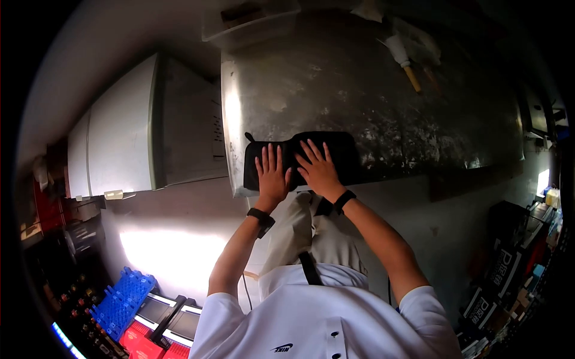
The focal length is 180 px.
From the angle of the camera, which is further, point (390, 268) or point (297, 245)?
point (297, 245)

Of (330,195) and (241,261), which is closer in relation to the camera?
(241,261)

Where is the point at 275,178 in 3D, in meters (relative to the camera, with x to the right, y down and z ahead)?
(-0.053, -0.016, 0.516)

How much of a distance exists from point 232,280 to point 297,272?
0.681ft

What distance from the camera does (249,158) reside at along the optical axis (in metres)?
0.54

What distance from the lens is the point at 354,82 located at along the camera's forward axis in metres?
0.50

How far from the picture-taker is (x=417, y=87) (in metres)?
0.47

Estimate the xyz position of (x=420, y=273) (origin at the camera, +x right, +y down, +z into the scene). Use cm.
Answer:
(23.0, 16.5, 24.9)

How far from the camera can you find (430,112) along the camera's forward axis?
49.0 cm

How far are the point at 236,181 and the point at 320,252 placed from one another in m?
0.35

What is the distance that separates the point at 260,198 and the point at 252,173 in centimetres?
9.9

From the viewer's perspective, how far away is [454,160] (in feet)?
1.68

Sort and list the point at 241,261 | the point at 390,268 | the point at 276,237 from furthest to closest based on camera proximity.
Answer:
the point at 276,237
the point at 241,261
the point at 390,268

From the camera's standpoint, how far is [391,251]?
1.007ft

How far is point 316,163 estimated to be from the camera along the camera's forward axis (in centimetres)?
51.5

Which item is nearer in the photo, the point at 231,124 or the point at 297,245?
the point at 231,124

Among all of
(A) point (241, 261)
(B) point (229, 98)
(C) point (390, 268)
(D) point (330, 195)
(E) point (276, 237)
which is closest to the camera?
(C) point (390, 268)

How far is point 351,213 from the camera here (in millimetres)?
418

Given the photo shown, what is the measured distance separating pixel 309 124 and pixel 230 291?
48.0 centimetres

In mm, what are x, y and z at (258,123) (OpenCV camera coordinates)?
(-112, -184, 533)

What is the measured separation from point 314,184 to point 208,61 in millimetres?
1116

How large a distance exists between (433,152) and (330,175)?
0.41 m

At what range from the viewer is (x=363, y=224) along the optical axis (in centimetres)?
38.3
